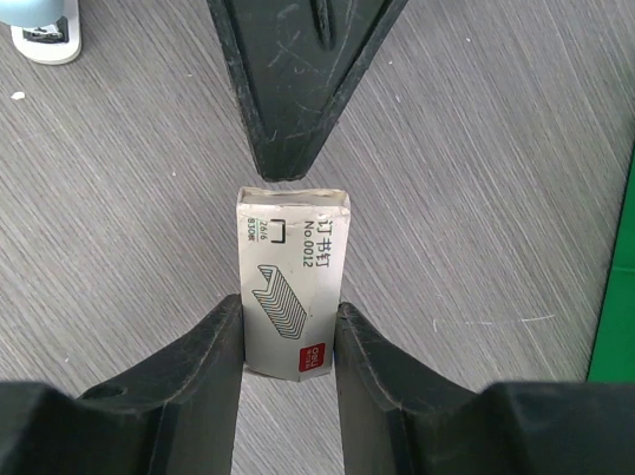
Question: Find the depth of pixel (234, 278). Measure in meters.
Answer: 0.255 m from the camera.

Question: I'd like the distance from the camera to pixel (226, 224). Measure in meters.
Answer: 0.253 m.

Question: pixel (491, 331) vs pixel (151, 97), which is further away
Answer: It would be pixel (491, 331).

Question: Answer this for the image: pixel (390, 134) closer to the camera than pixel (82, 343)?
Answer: no

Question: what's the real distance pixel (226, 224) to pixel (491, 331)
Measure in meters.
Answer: ~0.189 m

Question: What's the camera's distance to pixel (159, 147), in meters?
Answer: I'd say 0.242 m.

